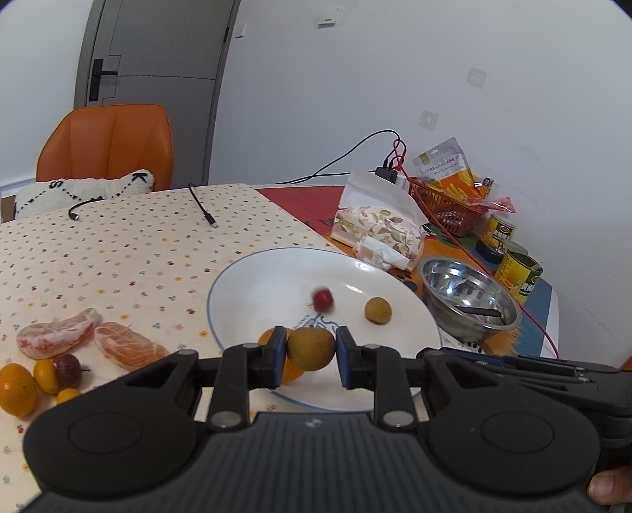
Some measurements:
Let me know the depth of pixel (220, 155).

The camera is 1618 mm from pixel (220, 155).

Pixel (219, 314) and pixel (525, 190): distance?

roughly 750 mm

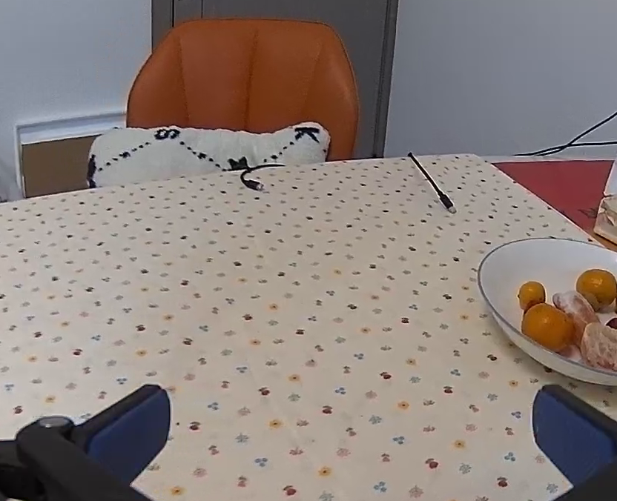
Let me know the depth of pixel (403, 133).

The camera is 1990 mm from pixel (403, 133).

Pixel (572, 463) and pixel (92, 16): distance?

roughly 1852 mm

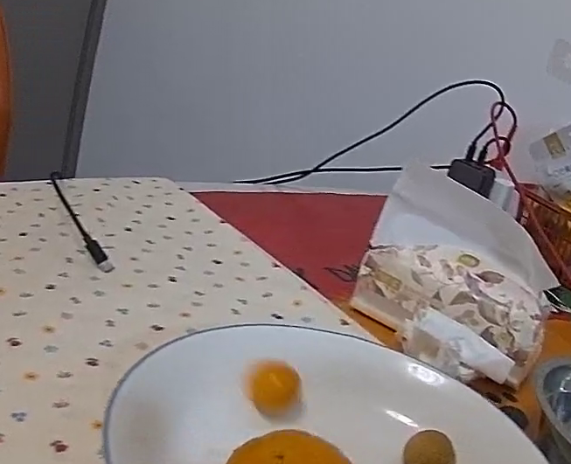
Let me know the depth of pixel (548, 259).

The camera is 728 mm from pixel (548, 259).

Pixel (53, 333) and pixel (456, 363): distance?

roughly 245 mm

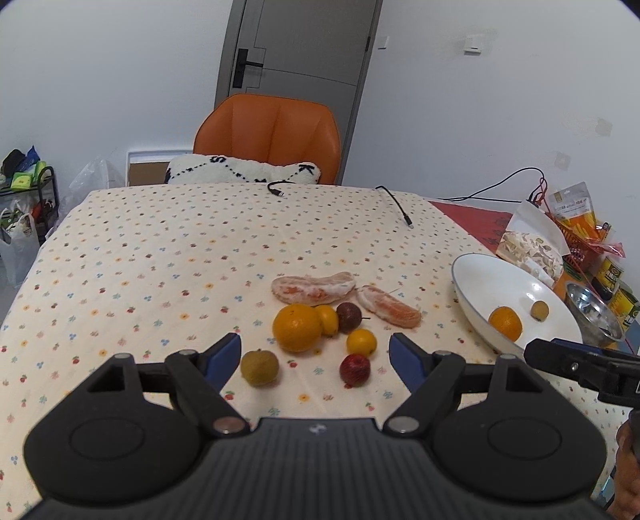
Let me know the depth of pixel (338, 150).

The camera is 861 mm from pixel (338, 150).

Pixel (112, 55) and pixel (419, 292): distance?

roughly 1775 mm

